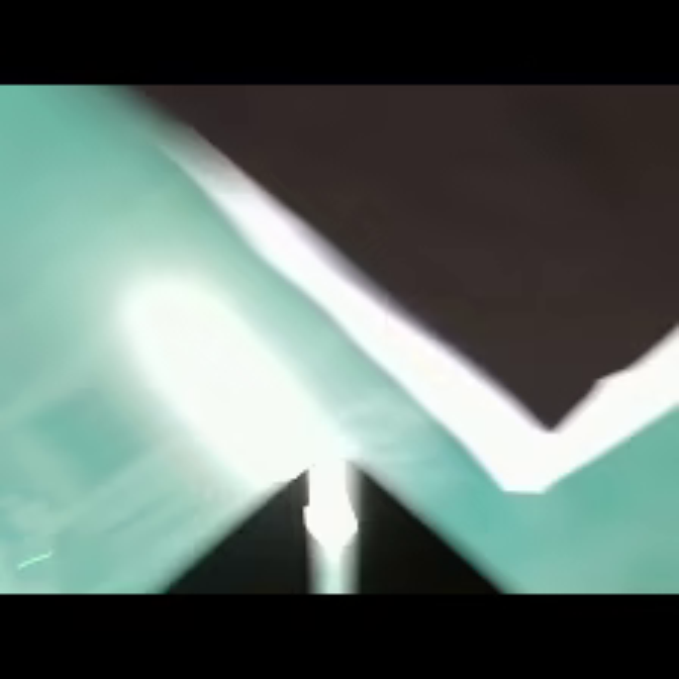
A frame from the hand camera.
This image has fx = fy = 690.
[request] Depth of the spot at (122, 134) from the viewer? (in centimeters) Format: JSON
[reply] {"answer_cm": 38}
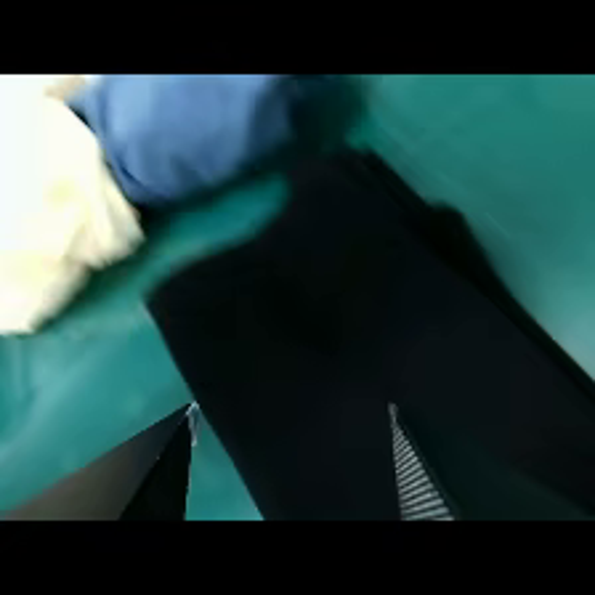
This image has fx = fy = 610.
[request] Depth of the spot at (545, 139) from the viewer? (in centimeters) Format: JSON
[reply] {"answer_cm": 32}
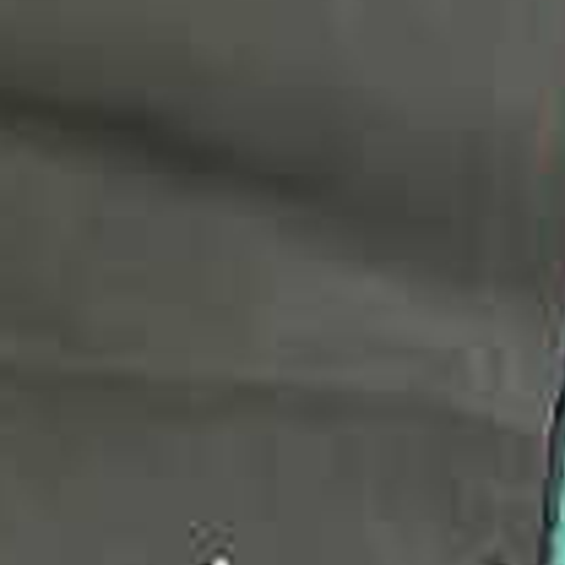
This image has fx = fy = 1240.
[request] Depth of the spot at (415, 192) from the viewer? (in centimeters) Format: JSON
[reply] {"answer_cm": 29}
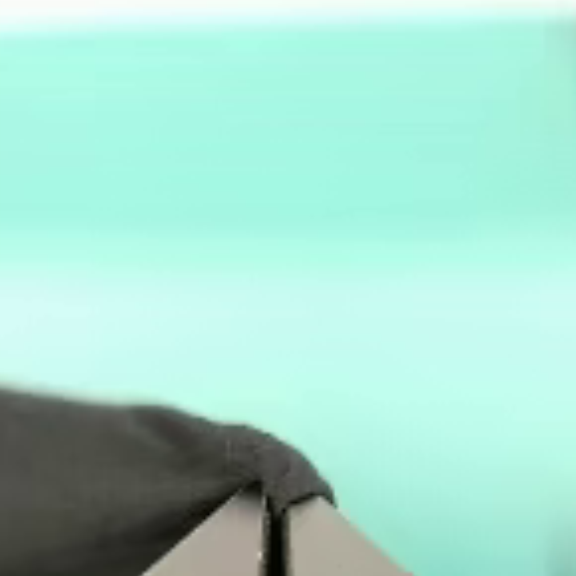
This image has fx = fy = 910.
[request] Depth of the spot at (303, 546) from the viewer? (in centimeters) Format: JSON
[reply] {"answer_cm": 13}
